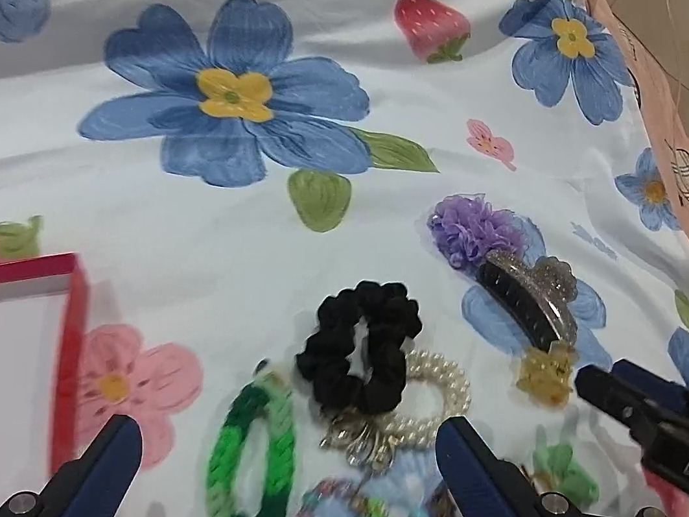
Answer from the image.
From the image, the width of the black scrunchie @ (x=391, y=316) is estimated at 0.047m.
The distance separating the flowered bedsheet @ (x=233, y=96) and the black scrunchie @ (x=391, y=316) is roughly 0.273m.
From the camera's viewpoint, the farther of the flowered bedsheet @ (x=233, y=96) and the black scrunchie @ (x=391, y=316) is the flowered bedsheet.
